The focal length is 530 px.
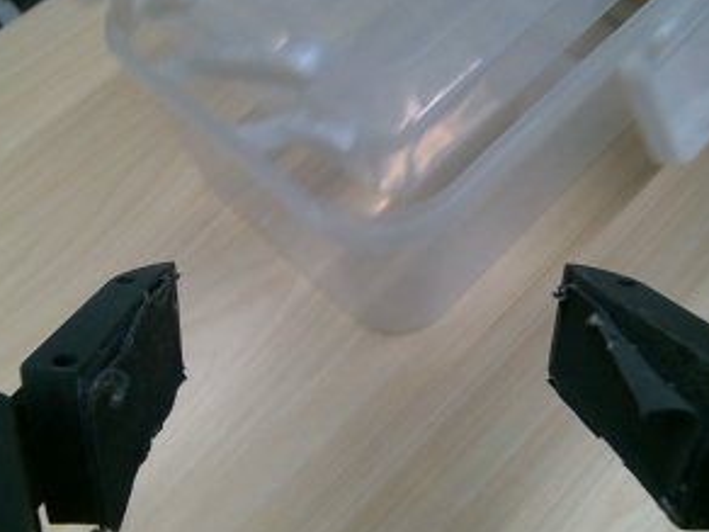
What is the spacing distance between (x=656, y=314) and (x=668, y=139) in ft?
0.539

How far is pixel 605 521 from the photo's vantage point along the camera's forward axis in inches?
8.05

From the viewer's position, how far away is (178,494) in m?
0.226

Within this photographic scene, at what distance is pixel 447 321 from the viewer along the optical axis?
0.251m

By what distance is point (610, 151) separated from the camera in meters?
0.285

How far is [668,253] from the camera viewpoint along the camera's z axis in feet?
0.830

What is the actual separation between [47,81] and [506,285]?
1.157 feet

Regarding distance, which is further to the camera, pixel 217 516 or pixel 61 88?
pixel 61 88

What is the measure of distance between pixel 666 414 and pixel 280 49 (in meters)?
0.333

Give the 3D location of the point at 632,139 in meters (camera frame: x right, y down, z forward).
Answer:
(0.146, -0.066, 0.286)

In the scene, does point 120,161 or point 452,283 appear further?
point 120,161

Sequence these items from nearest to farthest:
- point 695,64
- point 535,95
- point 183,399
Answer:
1. point 695,64
2. point 183,399
3. point 535,95

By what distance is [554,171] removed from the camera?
281 mm

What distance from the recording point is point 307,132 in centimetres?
31.7

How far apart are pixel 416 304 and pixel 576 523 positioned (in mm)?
108

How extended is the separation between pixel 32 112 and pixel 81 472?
14.82 inches

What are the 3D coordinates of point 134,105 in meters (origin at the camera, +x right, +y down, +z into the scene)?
(-0.149, -0.109, 0.349)

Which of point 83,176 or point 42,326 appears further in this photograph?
point 83,176

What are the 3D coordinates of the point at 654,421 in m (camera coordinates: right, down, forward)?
(0.042, 0.022, 0.076)

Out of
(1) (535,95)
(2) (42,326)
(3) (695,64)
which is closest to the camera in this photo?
(3) (695,64)

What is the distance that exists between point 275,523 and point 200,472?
0.135 feet

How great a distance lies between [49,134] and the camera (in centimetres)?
34.6

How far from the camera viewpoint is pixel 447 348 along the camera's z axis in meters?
0.244
